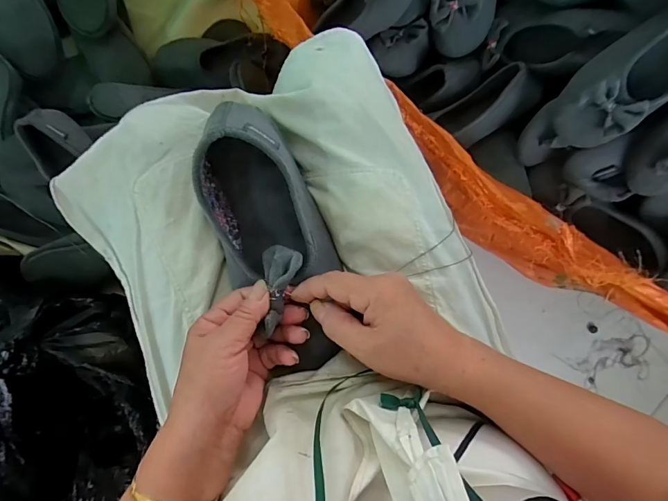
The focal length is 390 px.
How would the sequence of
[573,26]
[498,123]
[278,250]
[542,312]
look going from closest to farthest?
[278,250]
[573,26]
[498,123]
[542,312]

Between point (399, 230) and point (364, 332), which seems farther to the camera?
point (399, 230)

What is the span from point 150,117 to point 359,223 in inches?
8.33

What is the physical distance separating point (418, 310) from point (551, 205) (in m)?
0.422

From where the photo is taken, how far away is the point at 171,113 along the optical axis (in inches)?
14.24

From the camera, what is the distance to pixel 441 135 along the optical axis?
20.20 inches

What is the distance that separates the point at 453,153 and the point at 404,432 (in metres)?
0.392

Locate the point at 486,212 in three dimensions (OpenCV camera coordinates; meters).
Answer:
(0.204, -0.051, 0.518)

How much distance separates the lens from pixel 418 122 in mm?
519

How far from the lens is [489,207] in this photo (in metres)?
0.515

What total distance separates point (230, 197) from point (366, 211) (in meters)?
0.127

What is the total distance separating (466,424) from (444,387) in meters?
0.041

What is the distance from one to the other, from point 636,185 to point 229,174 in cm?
53.8

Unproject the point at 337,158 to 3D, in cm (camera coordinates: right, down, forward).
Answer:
(0.3, -8.2, 34.3)

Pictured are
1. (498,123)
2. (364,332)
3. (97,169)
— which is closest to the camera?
(364,332)

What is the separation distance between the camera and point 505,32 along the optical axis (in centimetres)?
58.4

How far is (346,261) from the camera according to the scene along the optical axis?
364mm

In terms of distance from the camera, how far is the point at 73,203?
375 millimetres

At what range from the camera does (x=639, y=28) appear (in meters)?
0.462

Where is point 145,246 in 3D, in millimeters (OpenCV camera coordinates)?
(-167, -3, 346)

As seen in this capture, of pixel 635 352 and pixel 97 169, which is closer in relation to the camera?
pixel 97 169

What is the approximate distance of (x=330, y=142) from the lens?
0.340m

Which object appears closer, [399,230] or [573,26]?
[399,230]
